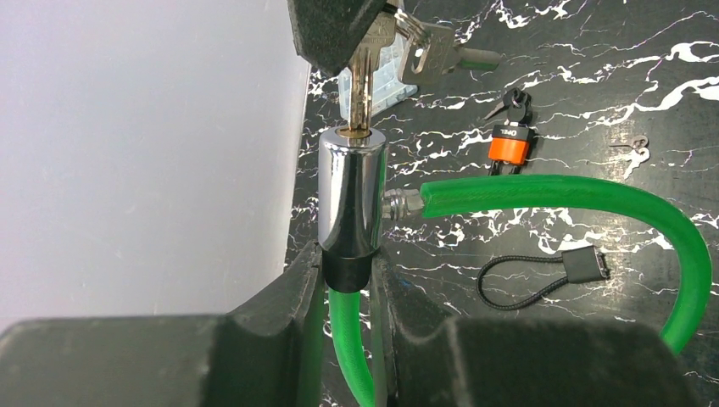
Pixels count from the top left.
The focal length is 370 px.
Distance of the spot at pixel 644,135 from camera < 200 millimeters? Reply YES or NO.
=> NO
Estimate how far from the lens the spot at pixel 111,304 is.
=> roughly 564 millimeters
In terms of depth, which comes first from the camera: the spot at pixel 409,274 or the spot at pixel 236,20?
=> the spot at pixel 409,274
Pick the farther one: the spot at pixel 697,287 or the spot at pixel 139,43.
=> the spot at pixel 139,43
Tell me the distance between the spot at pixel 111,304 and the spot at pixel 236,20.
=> roughly 546 millimeters
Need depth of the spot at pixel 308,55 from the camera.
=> roughly 96 millimeters
